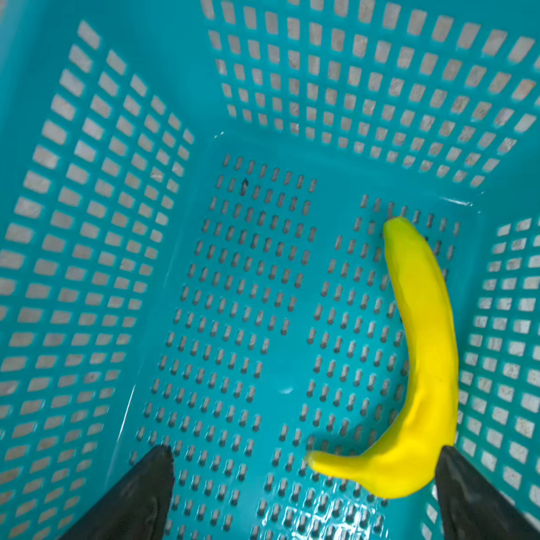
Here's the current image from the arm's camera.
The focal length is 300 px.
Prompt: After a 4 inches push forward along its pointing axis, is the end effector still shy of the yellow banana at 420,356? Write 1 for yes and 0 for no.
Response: 0

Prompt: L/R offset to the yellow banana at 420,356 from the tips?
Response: 64 millimetres right

